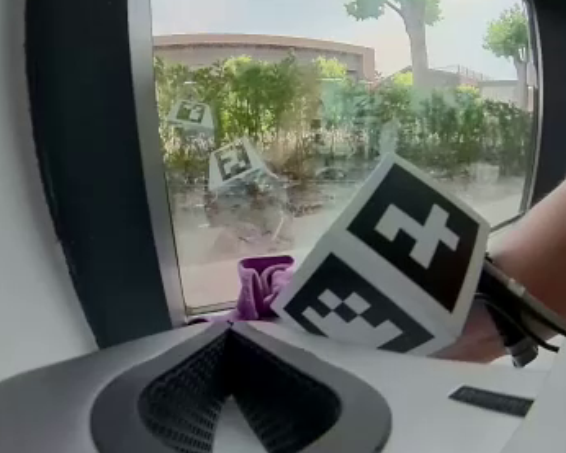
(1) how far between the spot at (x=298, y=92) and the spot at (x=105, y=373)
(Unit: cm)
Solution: Just about 54.3 centimeters.
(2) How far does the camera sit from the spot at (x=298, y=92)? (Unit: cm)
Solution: The spot at (x=298, y=92) sits about 48.2 centimeters away.
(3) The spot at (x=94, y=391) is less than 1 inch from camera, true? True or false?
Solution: false
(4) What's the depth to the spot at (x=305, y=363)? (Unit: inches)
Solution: The spot at (x=305, y=363) sits about 3.0 inches away.
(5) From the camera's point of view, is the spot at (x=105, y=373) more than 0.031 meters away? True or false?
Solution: true
